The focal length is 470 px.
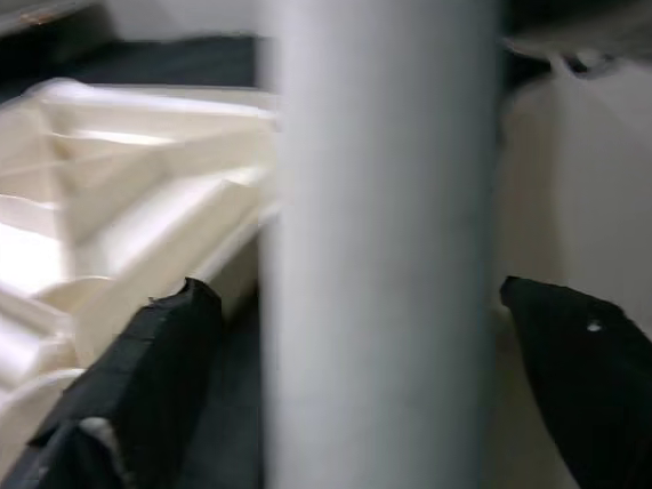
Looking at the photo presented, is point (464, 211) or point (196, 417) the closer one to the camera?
point (464, 211)

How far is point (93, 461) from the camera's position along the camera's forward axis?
0.061 meters

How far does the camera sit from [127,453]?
0.210 feet

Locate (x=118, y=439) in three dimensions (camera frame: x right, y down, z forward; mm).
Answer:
(-28, 26, 62)

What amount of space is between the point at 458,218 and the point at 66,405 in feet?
0.194

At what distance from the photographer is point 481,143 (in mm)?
65

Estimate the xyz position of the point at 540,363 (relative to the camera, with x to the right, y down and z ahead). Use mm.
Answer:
(41, 23, 87)

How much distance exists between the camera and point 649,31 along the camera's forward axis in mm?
138

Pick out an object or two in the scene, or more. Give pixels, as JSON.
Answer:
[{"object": "leg", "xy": [378, 255]}]

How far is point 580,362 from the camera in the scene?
76 millimetres

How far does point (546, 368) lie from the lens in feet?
0.278

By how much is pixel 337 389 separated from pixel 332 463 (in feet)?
0.038

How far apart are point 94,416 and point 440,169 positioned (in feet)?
0.183

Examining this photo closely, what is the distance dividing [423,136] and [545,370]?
0.053 meters

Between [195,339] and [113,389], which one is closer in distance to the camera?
[113,389]

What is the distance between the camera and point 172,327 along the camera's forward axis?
0.080 meters

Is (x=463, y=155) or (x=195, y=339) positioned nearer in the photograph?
(x=463, y=155)

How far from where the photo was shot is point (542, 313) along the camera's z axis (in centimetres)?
8.9
